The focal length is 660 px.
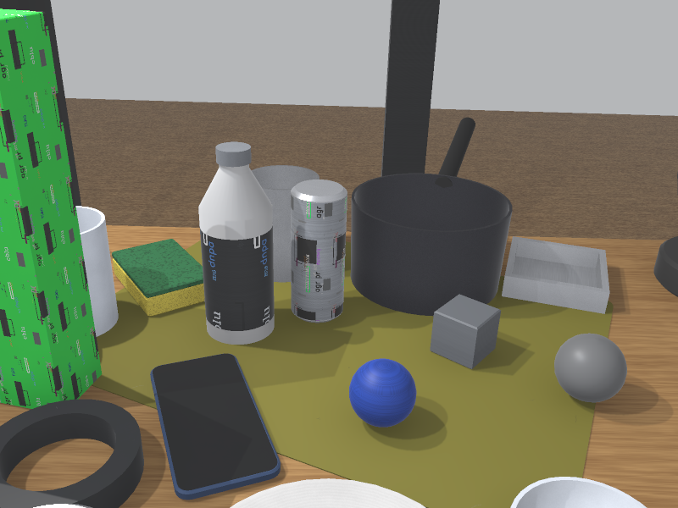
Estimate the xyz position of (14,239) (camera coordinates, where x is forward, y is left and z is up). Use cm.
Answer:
(45.9, 22.4, 1.0)

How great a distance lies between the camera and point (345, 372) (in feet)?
1.92

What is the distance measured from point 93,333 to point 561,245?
524 mm

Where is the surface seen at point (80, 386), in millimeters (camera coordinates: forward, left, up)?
(542, 211, -108)

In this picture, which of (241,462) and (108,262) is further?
(108,262)

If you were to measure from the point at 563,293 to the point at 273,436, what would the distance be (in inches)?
13.92

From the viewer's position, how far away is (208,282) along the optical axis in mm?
603

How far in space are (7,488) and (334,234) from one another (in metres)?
0.33

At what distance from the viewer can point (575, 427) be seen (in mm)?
528

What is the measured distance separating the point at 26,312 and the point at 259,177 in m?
0.32

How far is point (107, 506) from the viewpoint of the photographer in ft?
1.43

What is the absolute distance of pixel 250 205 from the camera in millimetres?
570

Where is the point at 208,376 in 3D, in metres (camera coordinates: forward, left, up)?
(0.561, 0.111, -0.103)

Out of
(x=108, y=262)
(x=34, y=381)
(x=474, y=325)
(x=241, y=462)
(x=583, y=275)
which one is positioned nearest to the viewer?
(x=241, y=462)

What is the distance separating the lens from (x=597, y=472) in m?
0.48

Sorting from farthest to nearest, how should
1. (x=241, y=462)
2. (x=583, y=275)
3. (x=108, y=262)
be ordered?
(x=583, y=275) > (x=108, y=262) > (x=241, y=462)

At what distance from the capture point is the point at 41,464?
477 millimetres

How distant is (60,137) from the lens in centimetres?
47.5

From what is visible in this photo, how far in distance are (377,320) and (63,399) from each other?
0.30 meters

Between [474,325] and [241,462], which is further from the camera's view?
[474,325]

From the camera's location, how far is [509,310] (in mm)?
691

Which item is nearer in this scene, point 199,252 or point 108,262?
point 108,262

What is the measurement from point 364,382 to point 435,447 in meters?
0.07
